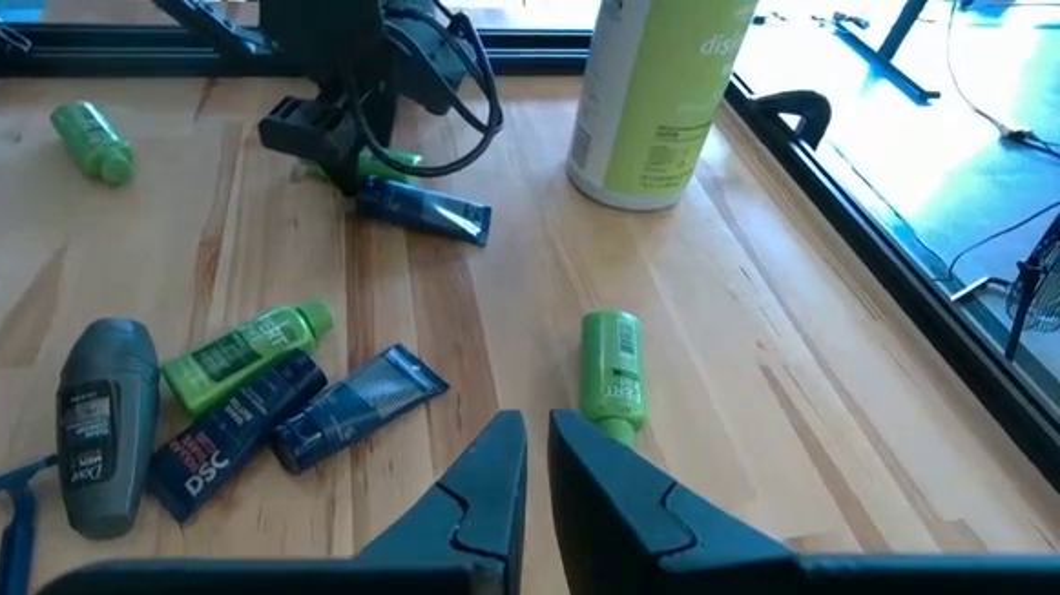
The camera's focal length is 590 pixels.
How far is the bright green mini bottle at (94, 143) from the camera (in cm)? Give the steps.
True size ≈ 3.7 cm
Endpoints: (75, 160), (112, 127)
Size in the image = √((112 - 75)² + (160 - 127)²) = 50 px
Distance from the camera = focal length · true size / size in the image = 590 · 3.7 / 50 = 43.7 cm
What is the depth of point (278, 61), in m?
0.57
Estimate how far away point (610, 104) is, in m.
0.43
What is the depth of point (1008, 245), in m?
1.89
